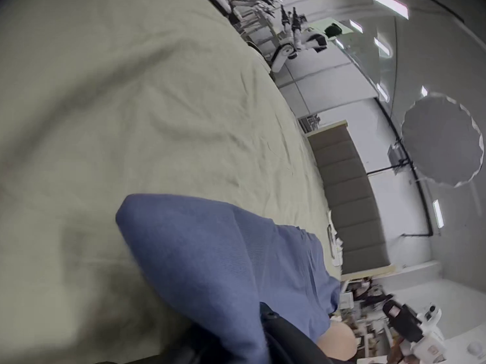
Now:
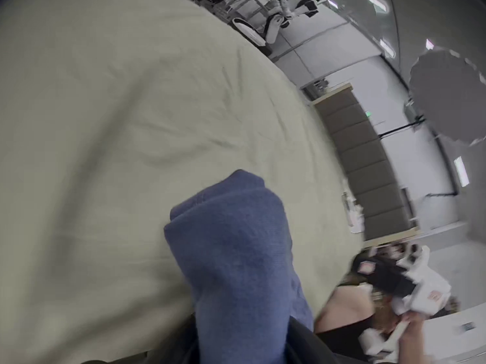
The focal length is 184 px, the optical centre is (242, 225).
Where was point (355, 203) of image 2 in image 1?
[336, 236]
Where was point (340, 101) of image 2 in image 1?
[333, 136]
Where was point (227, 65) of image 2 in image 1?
[244, 74]
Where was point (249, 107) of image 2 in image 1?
[261, 118]
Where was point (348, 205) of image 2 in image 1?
[331, 238]
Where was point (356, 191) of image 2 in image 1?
[337, 225]
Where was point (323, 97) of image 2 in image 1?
[316, 131]
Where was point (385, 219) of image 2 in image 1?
[363, 254]
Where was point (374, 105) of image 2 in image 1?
[361, 146]
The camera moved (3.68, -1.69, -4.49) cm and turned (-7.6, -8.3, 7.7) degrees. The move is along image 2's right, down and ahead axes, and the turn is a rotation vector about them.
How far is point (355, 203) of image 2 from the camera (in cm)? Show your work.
In image 1: (336, 236)
Lens distortion: too large to triangulate
Depth by eye ≈ 108.9 cm
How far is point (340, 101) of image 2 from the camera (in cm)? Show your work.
In image 1: (333, 136)
Lens distortion: too large to triangulate
Depth by eye ≈ 107.6 cm
